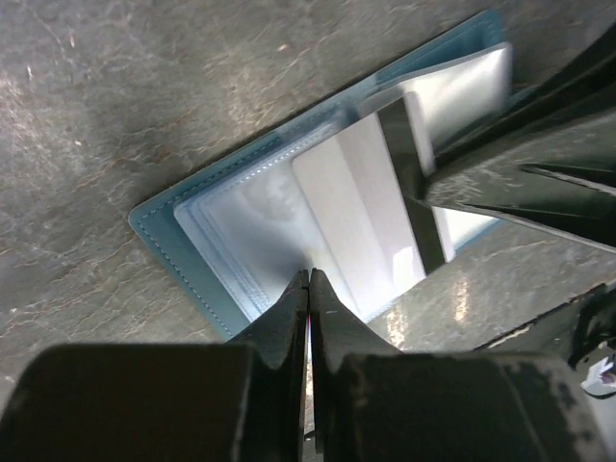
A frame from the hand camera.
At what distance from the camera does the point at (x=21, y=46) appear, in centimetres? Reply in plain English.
The z-distance from the camera to the point at (x=21, y=46) is 9.7 cm.
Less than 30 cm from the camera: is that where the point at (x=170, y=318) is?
yes
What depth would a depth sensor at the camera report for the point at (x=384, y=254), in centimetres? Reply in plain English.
The range from the camera to the point at (x=384, y=254) is 16.6 cm.
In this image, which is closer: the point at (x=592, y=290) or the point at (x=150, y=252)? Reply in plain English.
The nearer to the camera, of the point at (x=592, y=290) and the point at (x=150, y=252), is the point at (x=150, y=252).
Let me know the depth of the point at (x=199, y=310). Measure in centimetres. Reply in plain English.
In this image, the depth of the point at (x=199, y=310) is roughly 15.2 cm.
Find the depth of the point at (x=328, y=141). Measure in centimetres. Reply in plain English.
The point at (x=328, y=141) has a depth from the camera of 13.5 cm.
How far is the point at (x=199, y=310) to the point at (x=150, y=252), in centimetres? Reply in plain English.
The point at (x=150, y=252) lies at a distance from the point at (x=199, y=310) of about 3.2 cm.
